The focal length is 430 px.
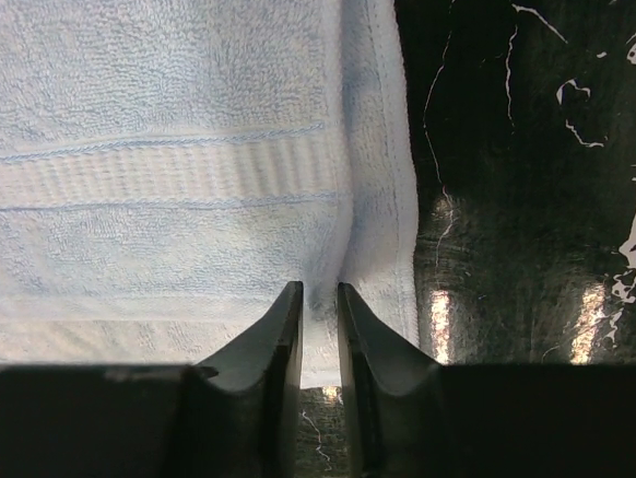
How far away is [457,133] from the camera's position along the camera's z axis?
12.8 centimetres

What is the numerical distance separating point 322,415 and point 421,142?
0.157 m

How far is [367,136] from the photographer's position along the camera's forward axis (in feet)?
0.435

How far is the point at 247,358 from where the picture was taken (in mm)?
84

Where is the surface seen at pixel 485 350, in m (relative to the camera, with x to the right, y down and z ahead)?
(0.070, 0.046, 0.176)

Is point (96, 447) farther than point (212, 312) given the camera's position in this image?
No

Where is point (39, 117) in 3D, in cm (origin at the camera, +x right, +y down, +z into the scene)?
(-10.0, -4.4, 15.3)

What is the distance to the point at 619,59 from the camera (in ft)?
0.357

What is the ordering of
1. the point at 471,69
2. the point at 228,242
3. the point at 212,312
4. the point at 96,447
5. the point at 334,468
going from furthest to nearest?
1. the point at 334,468
2. the point at 212,312
3. the point at 228,242
4. the point at 471,69
5. the point at 96,447

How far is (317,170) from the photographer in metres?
0.142

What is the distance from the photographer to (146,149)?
0.152 meters

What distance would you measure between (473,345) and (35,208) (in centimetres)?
19.1

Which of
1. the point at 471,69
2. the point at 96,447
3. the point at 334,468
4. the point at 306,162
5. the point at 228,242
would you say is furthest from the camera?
the point at 334,468

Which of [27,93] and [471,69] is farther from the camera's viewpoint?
[27,93]

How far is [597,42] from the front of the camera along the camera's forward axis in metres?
0.108

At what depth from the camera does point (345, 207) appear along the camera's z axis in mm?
147

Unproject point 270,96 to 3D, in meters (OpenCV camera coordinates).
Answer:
(-0.015, -0.044, 0.132)

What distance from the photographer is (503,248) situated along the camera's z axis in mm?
147

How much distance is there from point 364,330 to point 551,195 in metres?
0.079

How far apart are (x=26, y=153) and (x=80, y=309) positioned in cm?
8.2

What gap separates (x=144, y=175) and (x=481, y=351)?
151 mm

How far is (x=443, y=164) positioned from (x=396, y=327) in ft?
0.243

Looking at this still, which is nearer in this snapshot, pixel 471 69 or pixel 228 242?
pixel 471 69
